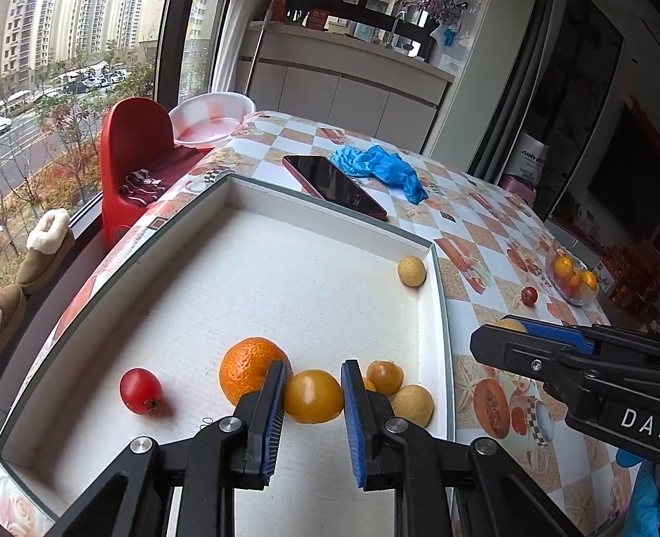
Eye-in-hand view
**Estimate the real-world distance between pixel x=411, y=396 and pixel x=338, y=404. (in millimetres)**
around 71 millimeters

**dist pixel x=161, y=146 to pixel x=268, y=143 (millimetres)?**
around 625 millimeters

**Now find how far pixel x=100, y=206 is from pixel x=258, y=181. (in millimetres)**
around 868 millimeters

**Give me the depth of pixel x=258, y=181. (in millimetres)**
around 267 millimeters

**How far away from the viewer does pixel x=161, y=146 sit (millimetres)?**
around 811 millimeters

**Who's closer to the camera, pixel x=100, y=206 or pixel x=177, y=133?**
pixel x=100, y=206

